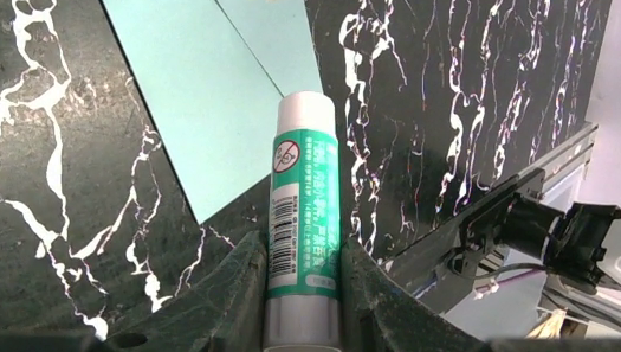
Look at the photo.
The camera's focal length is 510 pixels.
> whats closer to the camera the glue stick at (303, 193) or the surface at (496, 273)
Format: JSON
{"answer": "glue stick at (303, 193)"}
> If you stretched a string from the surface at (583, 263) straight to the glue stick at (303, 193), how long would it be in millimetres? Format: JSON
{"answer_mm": 482}
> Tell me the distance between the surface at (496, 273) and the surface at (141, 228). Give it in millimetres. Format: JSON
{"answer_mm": 506}
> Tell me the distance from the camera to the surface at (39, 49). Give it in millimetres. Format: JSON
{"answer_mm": 202}
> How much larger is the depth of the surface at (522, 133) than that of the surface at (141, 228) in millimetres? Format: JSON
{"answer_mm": 332}
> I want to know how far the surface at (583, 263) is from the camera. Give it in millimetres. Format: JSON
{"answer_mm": 518}
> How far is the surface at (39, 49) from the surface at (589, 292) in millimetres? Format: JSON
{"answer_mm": 555}
